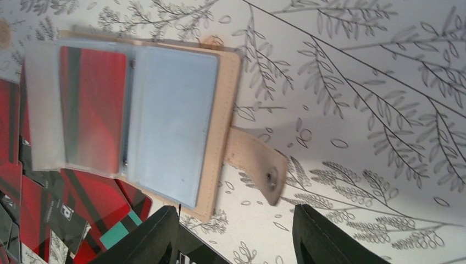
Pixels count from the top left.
Should someone push the black card at (67, 223) leftward, as the camera sees it, to bring it within the gripper's reach?
Options: yes | no
no

If the gripper swept sideways toward the black card at (67, 223), which of its sides, right or left, would the gripper reach first, as seen from the camera?
Options: right | left
right

Suppose the gripper grabbed at its current spot and missed the red card at (9, 87); from the camera's view, was the miss to the right or left of the red card at (9, 87)?
Options: right | left
right

With a dark bar growing down from the image's top, would the red card at (9, 87) stay uncovered longer than the black card at (67, 223)?
Options: no | yes
no

